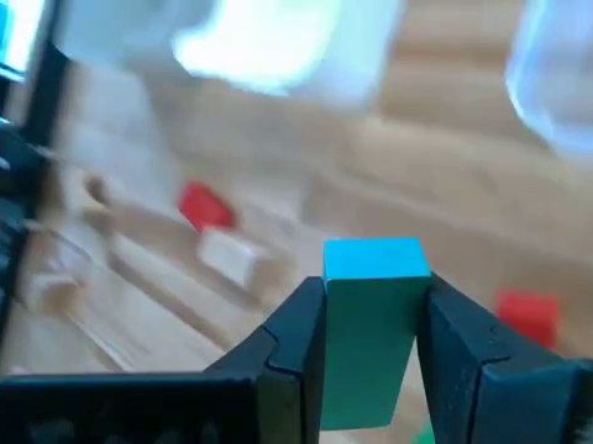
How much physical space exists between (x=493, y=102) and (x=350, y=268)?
21.1 cm

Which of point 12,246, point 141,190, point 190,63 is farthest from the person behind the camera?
point 12,246

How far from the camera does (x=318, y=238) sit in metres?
0.32

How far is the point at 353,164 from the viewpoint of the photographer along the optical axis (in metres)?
0.30

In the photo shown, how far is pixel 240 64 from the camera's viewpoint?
11.09 inches

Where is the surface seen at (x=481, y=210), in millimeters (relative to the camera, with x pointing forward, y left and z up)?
(244, -117, 7)

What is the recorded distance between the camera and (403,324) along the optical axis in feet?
0.32

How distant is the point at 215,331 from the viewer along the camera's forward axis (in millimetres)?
374

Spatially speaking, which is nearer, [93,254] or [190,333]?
[190,333]

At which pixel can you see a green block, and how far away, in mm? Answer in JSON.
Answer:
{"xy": [370, 323], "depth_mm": 96}

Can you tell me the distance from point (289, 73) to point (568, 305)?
274 millimetres

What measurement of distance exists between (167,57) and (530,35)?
30.9cm

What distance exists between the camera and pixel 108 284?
0.49 meters

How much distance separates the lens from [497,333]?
6.9 cm

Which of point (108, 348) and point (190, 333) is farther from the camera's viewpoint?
point (108, 348)

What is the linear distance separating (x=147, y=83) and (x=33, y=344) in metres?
0.40

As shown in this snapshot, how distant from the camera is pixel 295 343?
0.07 m

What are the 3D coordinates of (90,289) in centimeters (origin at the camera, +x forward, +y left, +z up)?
(51.2, 25.1, -8.3)
